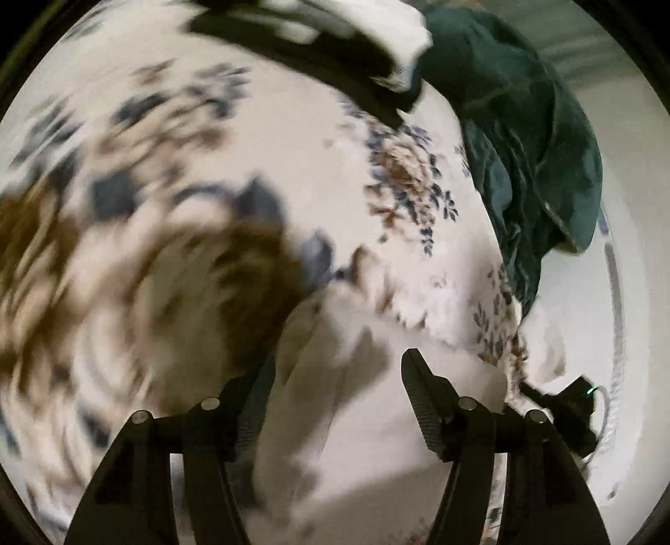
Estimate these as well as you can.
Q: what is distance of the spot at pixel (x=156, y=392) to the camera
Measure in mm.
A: 137
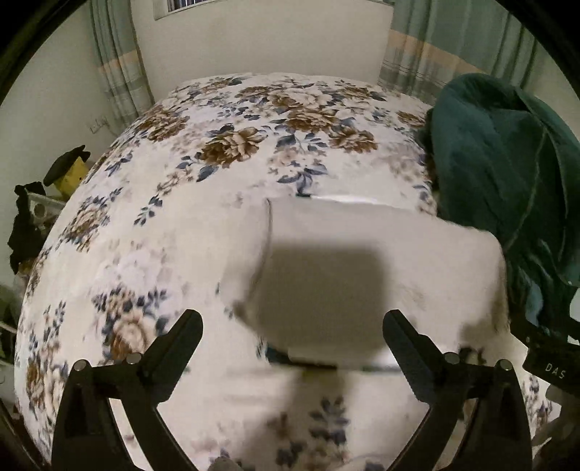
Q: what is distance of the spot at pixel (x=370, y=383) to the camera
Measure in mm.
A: 265
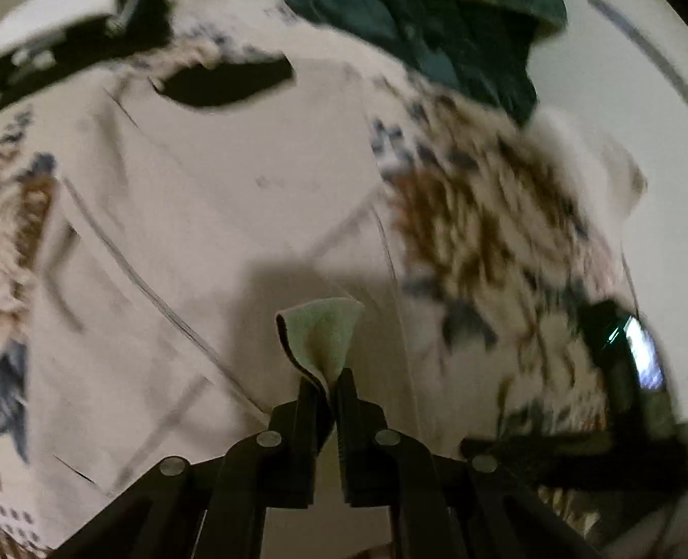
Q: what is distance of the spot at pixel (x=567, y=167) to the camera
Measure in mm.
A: 348
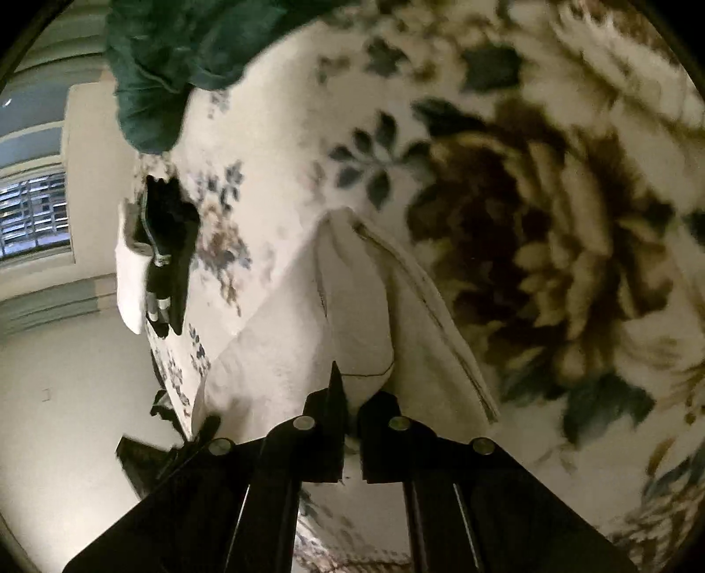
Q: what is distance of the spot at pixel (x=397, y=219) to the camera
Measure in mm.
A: 168
